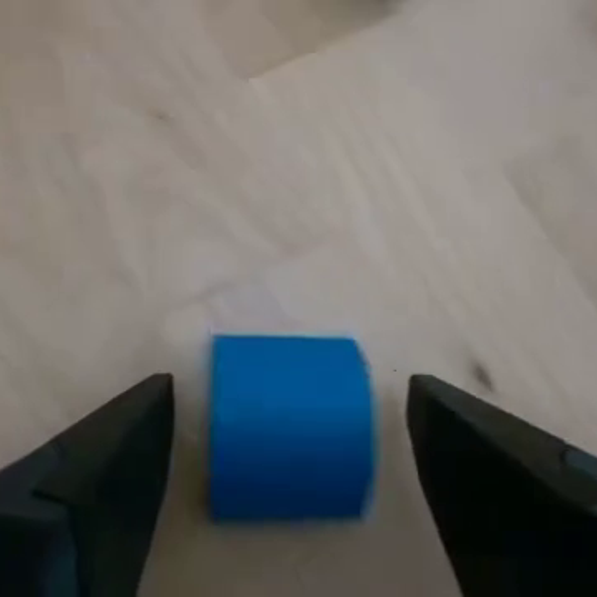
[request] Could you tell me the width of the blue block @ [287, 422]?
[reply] 2.9 cm
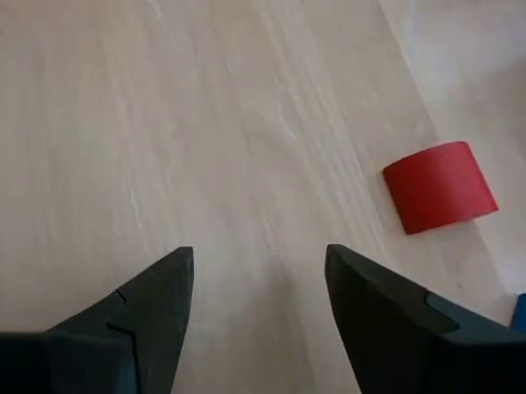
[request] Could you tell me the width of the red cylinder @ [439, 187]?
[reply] 3.4 cm
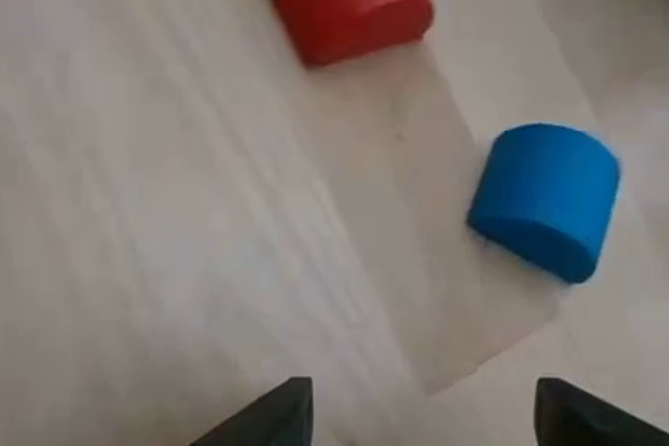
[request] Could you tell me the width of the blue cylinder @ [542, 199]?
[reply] 3.6 cm
